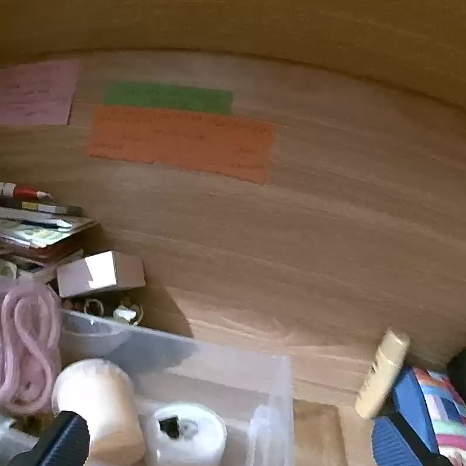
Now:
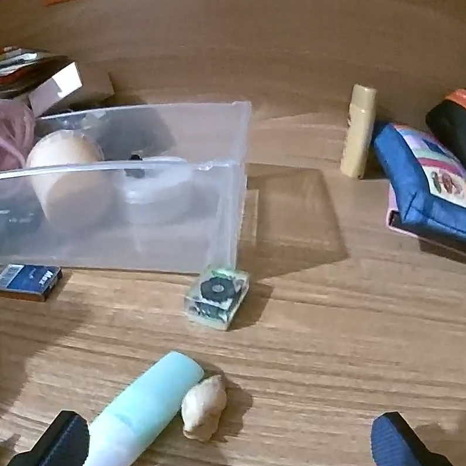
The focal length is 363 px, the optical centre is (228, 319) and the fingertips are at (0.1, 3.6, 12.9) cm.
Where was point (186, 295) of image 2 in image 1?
out of view
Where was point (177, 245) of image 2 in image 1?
out of view
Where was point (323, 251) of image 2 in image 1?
out of view
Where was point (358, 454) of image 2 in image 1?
out of view
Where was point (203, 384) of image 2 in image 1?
out of view
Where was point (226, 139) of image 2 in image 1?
[261, 394]
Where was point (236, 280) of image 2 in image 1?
out of view
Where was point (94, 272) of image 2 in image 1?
out of view
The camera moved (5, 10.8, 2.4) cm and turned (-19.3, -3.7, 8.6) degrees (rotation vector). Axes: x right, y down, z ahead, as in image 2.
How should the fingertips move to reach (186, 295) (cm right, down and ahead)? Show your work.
Match in image 1: out of view, so can't triangulate
Depth ≈ 19.4 cm
Right of the camera = (x - centre x) × depth / focal length = (186 - 228) × 19.4 / 363 = -2.2 cm
Down from the camera = (y - centre y) × depth / focal length = (295 - 319) × 19.4 / 363 = -1.3 cm
Offset = (right, down, depth) - fingertips = (-2.2, -1.3, 19.4) - (0.1, 3.6, 12.9) = (-2.3, -4.9, 6.5) cm
Between the fingers? no
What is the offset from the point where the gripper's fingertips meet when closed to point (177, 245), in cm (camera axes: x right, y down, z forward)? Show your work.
Match in image 1: out of view, so can't triangulate
Depth ≈ 20.6 cm
Right of the camera = (x - centre x) × depth / focal length = (177 - 228) × 20.6 / 363 = -2.9 cm
Down from the camera = (y - centre y) × depth / focal length = (245 - 319) × 20.6 / 363 = -4.2 cm
Offset = (right, down, depth) - fingertips = (-2.9, -4.2, 20.6) - (0.1, 3.6, 12.9) = (-3.0, -7.8, 7.7) cm
Between the fingers? no
